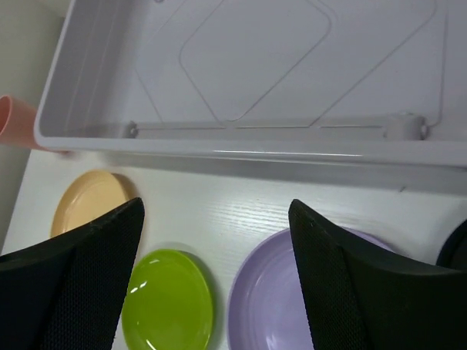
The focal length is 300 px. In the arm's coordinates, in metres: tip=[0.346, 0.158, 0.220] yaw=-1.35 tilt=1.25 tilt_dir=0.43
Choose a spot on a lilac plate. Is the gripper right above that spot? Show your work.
Lilac plate: pixel (267, 319)
Going straight down, the gripper lands at: (326, 237)
Offset right in the picture ≈ -0.069 m
Offset up in the picture ≈ -0.083 m
Picture right, in the arm's axes = (cos(yaw), sin(yaw)) = (cos(-1.35), sin(-1.35)) = (0.219, -0.976)
Picture up, in the arm's axes = (-sin(yaw), cos(yaw)) = (0.976, 0.219)
Move = offset right × picture right + offset up × picture up = -0.069 × (0.219, -0.976) + (-0.083) × (0.976, 0.219) = (-0.096, 0.049) m
Goal = tip + move = (0.346, 0.158) + (-0.096, 0.049) = (0.250, 0.207) m
Length of the move = √((-0.096)² + 0.049²) = 0.108 m
Lined up (within 0.02 m)? 0.108 ≥ 0.02, so no
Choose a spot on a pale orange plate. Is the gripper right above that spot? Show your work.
Pale orange plate: pixel (95, 192)
Going straight down, the gripper lands at: (326, 237)
Offset right in the picture ≈ -0.381 m
Offset up in the picture ≈ 0.091 m
Picture right, in the arm's axes = (cos(yaw), sin(yaw)) = (cos(-1.35), sin(-1.35)) = (0.219, -0.976)
Picture up, in the arm's axes = (-sin(yaw), cos(yaw)) = (0.976, 0.219)
Move = offset right × picture right + offset up × picture up = -0.381 × (0.219, -0.976) + 0.091 × (0.976, 0.219) = (0.005, 0.392) m
Goal = tip + move = (0.346, 0.158) + (0.005, 0.392) = (0.351, 0.550) m
Length of the move = √(0.005² + 0.392²) = 0.392 m
Lined up (within 0.02 m)? 0.392 ≥ 0.02, so no
